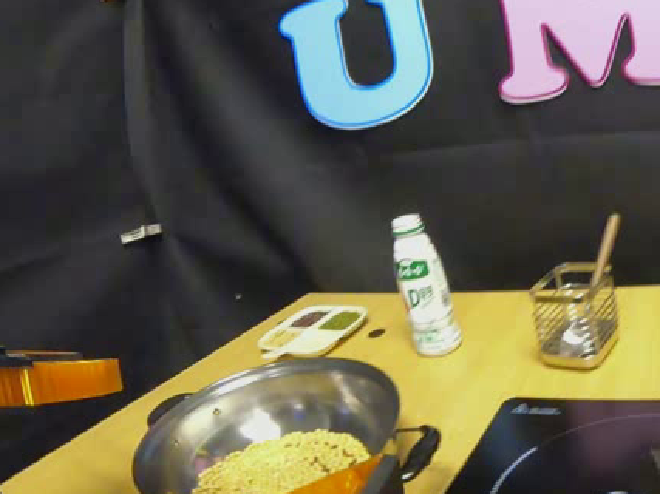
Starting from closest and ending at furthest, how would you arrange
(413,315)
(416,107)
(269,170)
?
(413,315) → (416,107) → (269,170)

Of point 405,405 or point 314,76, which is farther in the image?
point 314,76

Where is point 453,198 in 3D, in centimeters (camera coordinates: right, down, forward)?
(22.6, -10.3, 89.7)

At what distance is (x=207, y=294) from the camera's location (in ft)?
3.727

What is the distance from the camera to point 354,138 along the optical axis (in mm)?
954

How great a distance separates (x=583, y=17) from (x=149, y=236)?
1.023 metres

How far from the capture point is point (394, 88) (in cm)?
87.5

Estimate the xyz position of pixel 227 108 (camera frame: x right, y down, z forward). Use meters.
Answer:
(-0.248, -0.336, 1.068)

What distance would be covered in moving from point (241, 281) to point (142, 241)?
26.0cm

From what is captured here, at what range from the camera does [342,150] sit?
974 millimetres

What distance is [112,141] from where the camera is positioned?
1.072 meters

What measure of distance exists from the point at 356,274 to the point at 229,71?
1.911 feet

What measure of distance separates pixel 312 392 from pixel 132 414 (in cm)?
52.7

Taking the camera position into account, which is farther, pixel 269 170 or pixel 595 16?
pixel 269 170

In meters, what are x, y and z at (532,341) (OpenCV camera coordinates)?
(0.261, 0.146, 0.607)

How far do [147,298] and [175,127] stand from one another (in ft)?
1.477

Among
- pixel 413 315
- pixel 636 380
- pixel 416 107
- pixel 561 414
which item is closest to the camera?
pixel 561 414

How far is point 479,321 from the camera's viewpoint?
2.373 ft

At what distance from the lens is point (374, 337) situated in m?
0.779

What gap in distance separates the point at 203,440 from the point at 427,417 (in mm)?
259

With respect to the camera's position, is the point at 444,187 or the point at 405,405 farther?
the point at 444,187

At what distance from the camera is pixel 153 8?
3.710 feet

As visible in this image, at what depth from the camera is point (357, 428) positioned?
481 millimetres
